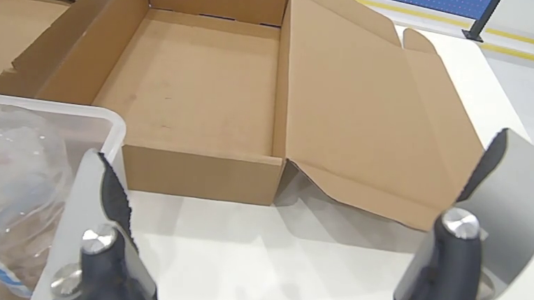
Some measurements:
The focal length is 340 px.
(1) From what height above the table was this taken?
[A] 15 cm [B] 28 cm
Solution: B
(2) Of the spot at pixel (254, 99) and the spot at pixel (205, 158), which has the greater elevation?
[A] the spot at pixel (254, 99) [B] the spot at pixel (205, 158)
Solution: B
